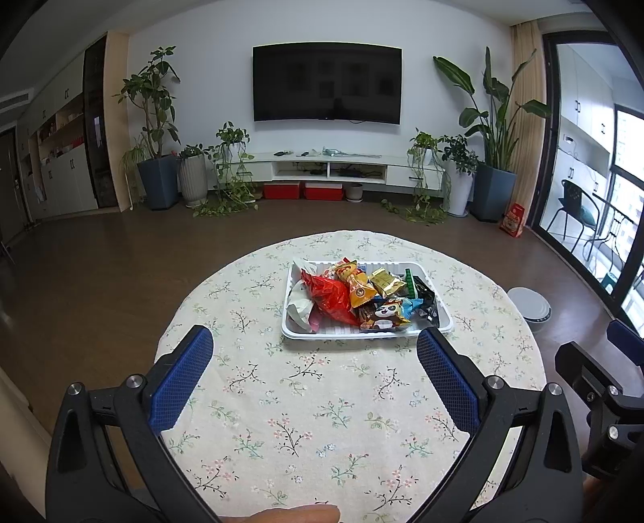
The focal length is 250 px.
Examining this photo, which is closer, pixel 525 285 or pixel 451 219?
pixel 525 285

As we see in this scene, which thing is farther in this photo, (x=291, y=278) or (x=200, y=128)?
(x=200, y=128)

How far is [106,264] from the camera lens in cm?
144.8

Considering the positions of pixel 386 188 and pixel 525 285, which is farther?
pixel 386 188

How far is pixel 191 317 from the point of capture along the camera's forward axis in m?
0.40

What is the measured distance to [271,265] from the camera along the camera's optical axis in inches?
21.50

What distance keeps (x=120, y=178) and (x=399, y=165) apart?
3.03m

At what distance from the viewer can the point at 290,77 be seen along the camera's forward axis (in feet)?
6.04

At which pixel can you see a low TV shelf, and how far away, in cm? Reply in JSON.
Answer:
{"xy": [322, 169], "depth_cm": 229.3}

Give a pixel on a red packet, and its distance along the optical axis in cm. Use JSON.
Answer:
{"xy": [332, 296], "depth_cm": 37.6}

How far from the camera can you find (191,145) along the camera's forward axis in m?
2.22

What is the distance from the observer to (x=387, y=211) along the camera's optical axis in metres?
2.15

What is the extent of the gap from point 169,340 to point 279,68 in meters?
2.39

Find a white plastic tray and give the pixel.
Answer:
(444, 324)

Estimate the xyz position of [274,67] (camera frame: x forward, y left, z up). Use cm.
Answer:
(178.2, 36.1, 178.6)

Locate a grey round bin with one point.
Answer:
(529, 308)

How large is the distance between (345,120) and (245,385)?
7.794ft

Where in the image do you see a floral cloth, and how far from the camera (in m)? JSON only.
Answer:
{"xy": [322, 402], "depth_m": 0.277}

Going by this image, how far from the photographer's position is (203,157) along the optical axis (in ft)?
7.00

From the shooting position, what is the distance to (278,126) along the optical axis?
7.082ft

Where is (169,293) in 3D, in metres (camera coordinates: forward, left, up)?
(1.234, 0.814, -0.192)
